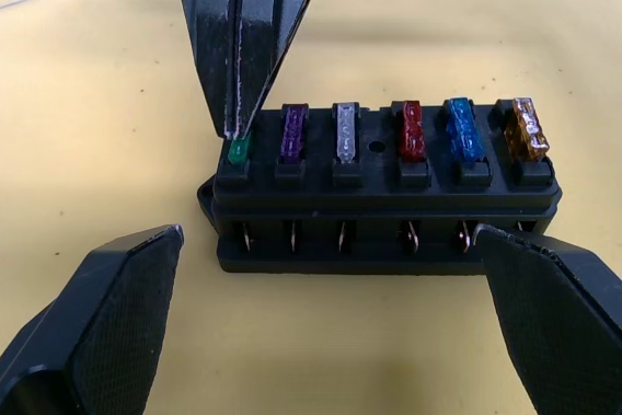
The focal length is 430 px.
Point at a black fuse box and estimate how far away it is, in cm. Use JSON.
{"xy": [379, 214], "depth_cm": 11.6}
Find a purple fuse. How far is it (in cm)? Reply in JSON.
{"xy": [296, 112], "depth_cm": 12.2}
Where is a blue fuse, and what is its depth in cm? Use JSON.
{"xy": [467, 148], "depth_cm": 11.3}
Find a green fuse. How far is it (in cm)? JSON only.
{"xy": [238, 156], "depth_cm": 11.6}
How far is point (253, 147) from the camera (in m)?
0.12
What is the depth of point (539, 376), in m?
0.08
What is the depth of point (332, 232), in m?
0.12
